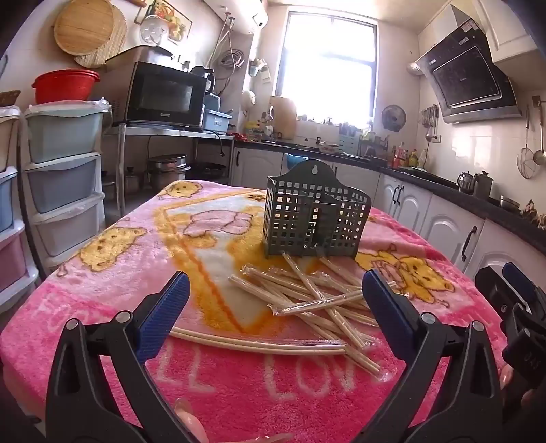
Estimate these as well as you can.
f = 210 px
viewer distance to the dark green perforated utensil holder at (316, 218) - 34.9 cm
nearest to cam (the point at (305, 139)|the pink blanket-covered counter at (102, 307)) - the pink blanket-covered counter at (102, 307)
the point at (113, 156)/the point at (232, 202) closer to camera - the point at (232, 202)
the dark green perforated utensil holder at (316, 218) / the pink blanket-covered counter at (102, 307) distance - 33.9 cm
